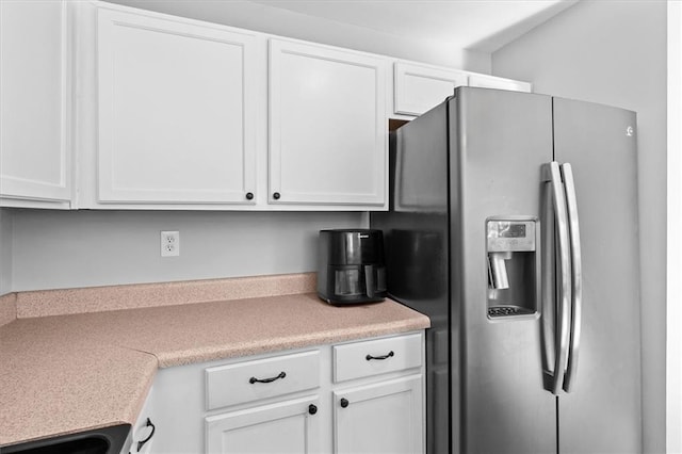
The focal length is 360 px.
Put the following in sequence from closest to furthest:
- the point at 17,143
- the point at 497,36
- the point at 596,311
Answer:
the point at 17,143 → the point at 596,311 → the point at 497,36

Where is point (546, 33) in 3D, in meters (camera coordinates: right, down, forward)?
(1.18, -1.11, 2.09)

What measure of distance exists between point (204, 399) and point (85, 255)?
938 millimetres

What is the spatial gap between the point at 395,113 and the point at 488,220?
81cm

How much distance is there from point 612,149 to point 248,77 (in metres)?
1.55

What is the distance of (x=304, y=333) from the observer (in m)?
1.30

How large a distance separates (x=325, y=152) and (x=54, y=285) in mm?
1322

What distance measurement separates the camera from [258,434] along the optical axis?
4.04 feet

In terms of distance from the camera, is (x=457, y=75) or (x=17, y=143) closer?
(x=17, y=143)

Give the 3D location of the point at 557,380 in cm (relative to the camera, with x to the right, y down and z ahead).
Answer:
(79, 56, 133)

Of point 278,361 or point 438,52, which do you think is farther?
point 438,52

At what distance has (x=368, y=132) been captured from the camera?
1.79m

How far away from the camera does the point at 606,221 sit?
1.47 m

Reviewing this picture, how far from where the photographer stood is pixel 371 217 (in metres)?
2.11

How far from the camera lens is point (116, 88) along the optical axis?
1.40 m

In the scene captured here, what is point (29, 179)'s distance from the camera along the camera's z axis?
1070 millimetres

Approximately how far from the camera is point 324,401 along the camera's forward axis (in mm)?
1328

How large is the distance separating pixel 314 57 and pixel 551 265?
1.34m

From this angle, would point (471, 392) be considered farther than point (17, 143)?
Yes

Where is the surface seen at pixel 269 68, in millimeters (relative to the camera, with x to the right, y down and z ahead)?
(-317, -698, 1604)

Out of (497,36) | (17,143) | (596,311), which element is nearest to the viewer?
(17,143)

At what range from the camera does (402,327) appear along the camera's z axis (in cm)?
144

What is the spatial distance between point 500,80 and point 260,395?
80.2 inches
